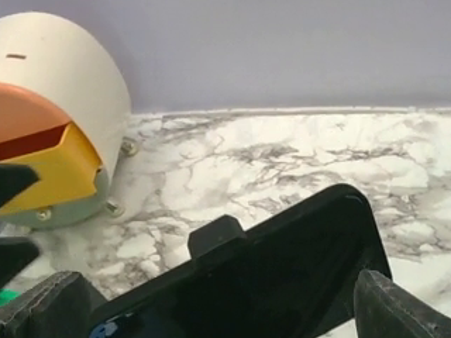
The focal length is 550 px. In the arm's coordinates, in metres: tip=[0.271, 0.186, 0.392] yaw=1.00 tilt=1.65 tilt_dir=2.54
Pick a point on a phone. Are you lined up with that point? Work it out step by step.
Phone: pixel (236, 295)
Where the gripper would land, going straight down: below the picture
Error right in the picture ≈ -0.029 m
Error up in the picture ≈ 0.071 m
Picture right, in the arm's axes = (cos(yaw), sin(yaw)) = (cos(1.00), sin(1.00)) = (0.540, 0.841)
Picture up, in the arm's axes = (-sin(yaw), cos(yaw)) = (-0.841, 0.540)
Move = error right · picture right + error up · picture up = -0.029 · (0.540, 0.841) + 0.071 · (-0.841, 0.540) = (-0.075, 0.014) m
Target = tip + move = (0.271, 0.186) + (-0.075, 0.014) = (0.196, 0.200) m
Length of the move = √((-0.075)² + 0.014²) = 0.076 m
Lined up (within 0.02 m)? 0.076 ≥ 0.02, so no
